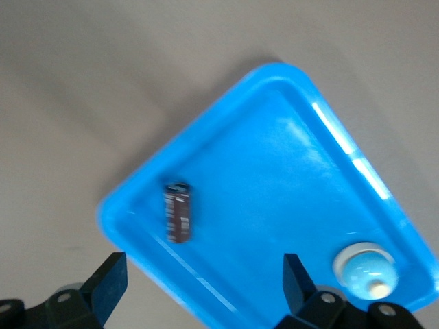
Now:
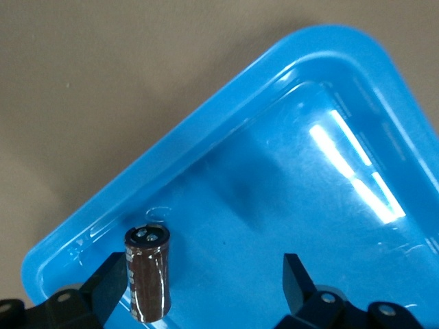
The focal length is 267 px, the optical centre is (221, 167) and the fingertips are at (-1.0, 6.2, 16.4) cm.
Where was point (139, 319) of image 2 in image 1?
[174, 241]
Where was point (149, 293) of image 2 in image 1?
[180, 224]
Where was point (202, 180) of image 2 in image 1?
[210, 153]
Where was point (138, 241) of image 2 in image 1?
[172, 191]
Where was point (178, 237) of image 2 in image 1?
[197, 191]
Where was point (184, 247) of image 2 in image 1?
[200, 197]
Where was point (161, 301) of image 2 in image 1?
[187, 229]
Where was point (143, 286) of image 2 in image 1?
[176, 218]
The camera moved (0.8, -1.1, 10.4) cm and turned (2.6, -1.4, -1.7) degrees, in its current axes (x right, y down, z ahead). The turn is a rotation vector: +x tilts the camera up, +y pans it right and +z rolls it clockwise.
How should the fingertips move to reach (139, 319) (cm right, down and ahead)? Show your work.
In image 1: (174, 241)
Lens distortion: small
Corrected for the turn = (174, 241) rotated by (-2.6, 1.4, 1.7) degrees = (178, 253)
Parallax in y = 253 − 319 = -66 px
Pixels from centre = 253 − 167 = 86 px
Depth = (focal length × move down − pixels from centre × move ahead) / parallax = (267 × (-1.1) − 86 × 10.4) / (-66) = (-293.7 − 894.4) / (-66) = -1188.1 / (-66) = 18.0 cm
Right of the camera ≈ -5.6 cm
Down from the camera ≈ 10.4 cm
From the fingertips = (right, down, depth) − fingertips = (-5.6, 10.4, 18.0) − (-1.0, 6.2, 16.4) = (-4.6, 4.2, 1.6) cm
Between the fingers? no
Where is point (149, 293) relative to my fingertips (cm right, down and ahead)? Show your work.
In image 1: (180, 224)
Lens distortion: small
Corrected for the turn = (180, 224) rotated by (-2.6, 1.4, 1.7) degrees = (184, 235)
Parallax in y = 235 − 293 = -58 px
Pixels from centre = 235 − 167 = 68 px
Depth = (focal length × move down − pixels from centre × move ahead) / parallax = (267 × (-1.1) − 68 × 10.4) / (-58) = (-293.7 − 707.2) / (-58) = -1000.9 / (-58) = 17.3 cm
Right of the camera = (x − centre x) × depth / focal length = (149 − 221) × 17.3 / 267 = -4.7 cm
Down from the camera = (y − centre y) × depth / focal length = (293 − 167) × 17.3 / 267 = 8.2 cm
From the fingertips = (right, down, depth) − fingertips = (-4.7, 8.2, 17.3) − (-1.0, 6.2, 16.4) = (-3.7, 2.0, 0.9) cm
Between the fingers? no
